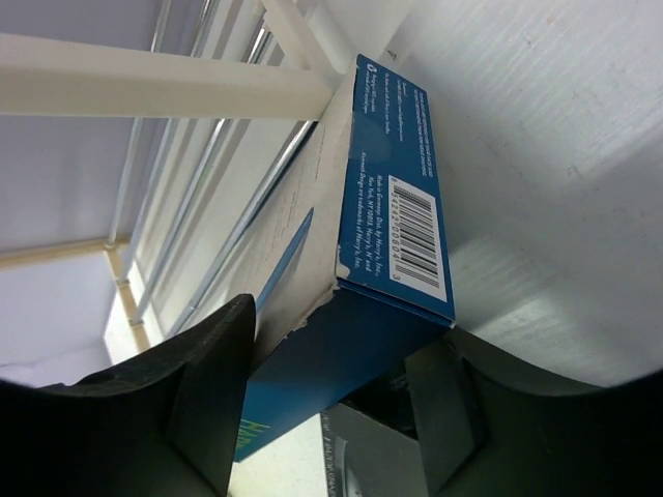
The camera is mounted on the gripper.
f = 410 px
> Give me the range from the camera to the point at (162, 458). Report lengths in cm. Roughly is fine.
~7 cm
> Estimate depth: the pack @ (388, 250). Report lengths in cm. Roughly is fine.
~10 cm
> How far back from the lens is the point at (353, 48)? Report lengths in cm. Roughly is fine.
~20 cm
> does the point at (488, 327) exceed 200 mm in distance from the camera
No
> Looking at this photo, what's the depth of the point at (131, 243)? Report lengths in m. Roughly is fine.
~0.52 m
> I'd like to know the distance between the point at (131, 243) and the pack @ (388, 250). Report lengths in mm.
~501 mm
